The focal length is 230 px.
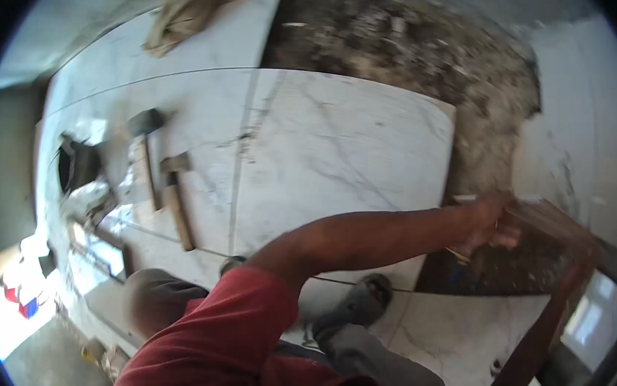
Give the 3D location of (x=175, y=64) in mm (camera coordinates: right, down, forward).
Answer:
(-410, -405, 525)

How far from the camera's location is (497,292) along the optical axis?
0.523 meters

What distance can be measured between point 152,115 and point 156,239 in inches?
15.48

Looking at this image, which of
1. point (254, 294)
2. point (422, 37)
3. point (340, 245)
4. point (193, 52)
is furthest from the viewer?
point (193, 52)

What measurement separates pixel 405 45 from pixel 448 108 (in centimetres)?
20.6

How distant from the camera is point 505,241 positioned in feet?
0.797

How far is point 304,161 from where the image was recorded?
1.706 ft

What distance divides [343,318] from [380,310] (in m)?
0.103

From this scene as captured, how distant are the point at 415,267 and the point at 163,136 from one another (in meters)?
0.788

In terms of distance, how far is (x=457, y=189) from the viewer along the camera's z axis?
52.1 cm

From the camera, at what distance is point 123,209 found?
0.632 meters

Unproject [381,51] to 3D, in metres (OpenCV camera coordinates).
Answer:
(0.183, -0.373, 0.482)

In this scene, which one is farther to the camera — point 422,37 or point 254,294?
point 422,37

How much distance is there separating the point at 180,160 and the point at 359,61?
54.0 cm

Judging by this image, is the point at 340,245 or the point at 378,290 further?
the point at 378,290

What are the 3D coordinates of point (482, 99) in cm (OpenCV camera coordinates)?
(48.2, -27.7, 45.6)

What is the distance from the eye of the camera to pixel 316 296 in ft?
1.792

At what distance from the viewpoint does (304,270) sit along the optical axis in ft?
0.799

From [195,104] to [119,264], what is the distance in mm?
614

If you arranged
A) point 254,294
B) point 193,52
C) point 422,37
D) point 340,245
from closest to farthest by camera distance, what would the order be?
point 254,294 → point 340,245 → point 422,37 → point 193,52

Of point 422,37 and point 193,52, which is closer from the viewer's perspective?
point 422,37

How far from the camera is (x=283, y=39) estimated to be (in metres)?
0.502

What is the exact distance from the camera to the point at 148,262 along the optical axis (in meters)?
0.608
